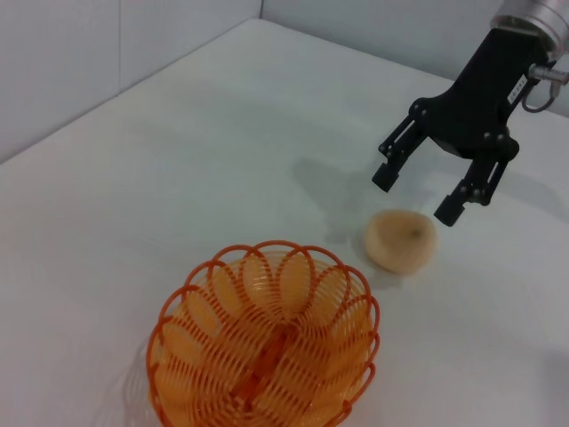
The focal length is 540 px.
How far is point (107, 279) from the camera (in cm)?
41.4
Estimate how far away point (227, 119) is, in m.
0.640
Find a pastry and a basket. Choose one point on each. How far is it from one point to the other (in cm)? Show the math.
Pastry: pixel (402, 240), depth ≈ 50.0 cm
Basket: pixel (268, 347), depth ≈ 39.6 cm
Difference across the image ≈ 14.2 cm
Depth difference = 50.0 - 39.6 = 10.4 cm
Distance = sqrt(difference across the image^2 + depth difference^2) = sqrt(14.2^2 + 10.4^2) = 17.6 cm
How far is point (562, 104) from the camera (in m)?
0.848
